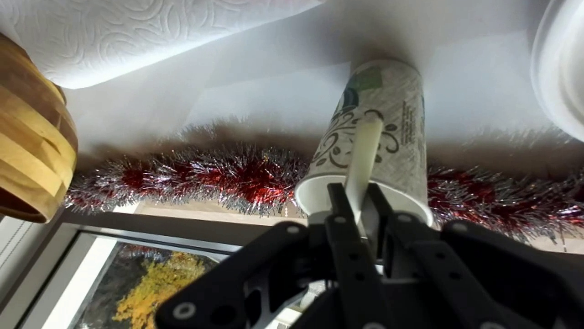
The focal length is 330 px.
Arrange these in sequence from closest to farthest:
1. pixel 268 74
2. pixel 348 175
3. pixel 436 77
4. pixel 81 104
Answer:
pixel 348 175
pixel 436 77
pixel 268 74
pixel 81 104

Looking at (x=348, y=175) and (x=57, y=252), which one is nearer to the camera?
(x=348, y=175)

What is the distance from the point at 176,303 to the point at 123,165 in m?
0.54

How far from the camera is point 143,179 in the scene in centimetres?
52.1

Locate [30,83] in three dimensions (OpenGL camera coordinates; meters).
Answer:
(-0.262, 0.083, -0.333)

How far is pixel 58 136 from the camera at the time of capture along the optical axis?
36.7cm

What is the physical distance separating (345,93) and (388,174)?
88 mm

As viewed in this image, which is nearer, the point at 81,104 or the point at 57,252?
the point at 81,104

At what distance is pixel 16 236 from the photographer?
754mm

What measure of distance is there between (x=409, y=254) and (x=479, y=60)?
0.620ft

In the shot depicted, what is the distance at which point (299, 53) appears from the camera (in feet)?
0.90

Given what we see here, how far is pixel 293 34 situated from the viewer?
0.26 meters

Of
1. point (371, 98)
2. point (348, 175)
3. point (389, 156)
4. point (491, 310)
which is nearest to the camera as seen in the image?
point (491, 310)

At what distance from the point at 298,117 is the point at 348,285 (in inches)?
10.78

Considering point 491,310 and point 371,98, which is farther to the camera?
point 371,98

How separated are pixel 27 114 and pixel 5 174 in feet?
0.20

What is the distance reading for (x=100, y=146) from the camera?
56.7cm

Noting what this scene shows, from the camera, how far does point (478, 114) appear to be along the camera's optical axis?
27.6cm

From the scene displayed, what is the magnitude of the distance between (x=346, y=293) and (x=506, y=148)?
0.935ft

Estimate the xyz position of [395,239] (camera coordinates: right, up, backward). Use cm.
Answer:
(3.6, -2.6, -11.8)

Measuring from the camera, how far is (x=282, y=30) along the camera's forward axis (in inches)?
10.17

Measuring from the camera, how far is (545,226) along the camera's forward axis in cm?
30.1

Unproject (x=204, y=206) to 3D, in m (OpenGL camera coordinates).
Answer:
(-0.176, -0.077, -0.657)
